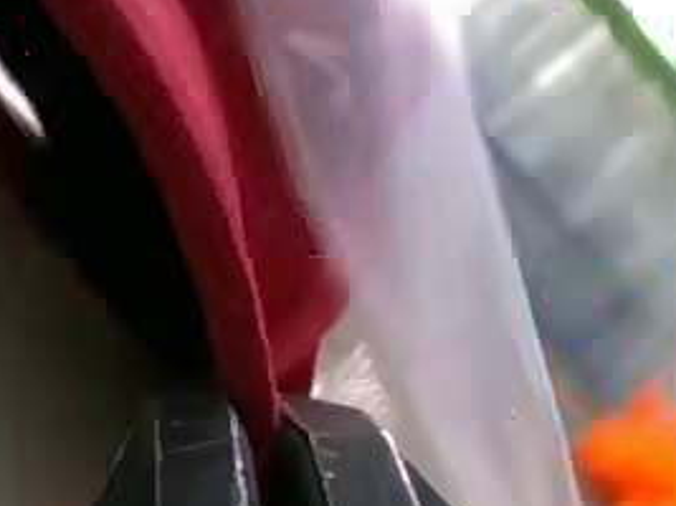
what depth is point [649, 266] at Answer: Around 0.419 metres.
Which is more close to camera, point [168, 24] or point [603, 345]? Answer: Point [168, 24] sits closer.
If I'm looking through this camera, how far away is point [634, 41]? Answer: Roughly 0.409 metres from the viewpoint.
Depth estimate for point [631, 18], please. Answer: I'd estimate 0.409 metres.
Work out how far point [168, 24] is from point [649, 266]. Answer: Approximately 0.329 metres.
Taking depth into account, what's the distance between point [634, 41] and point [603, 345]? Answer: 0.118 metres or so.
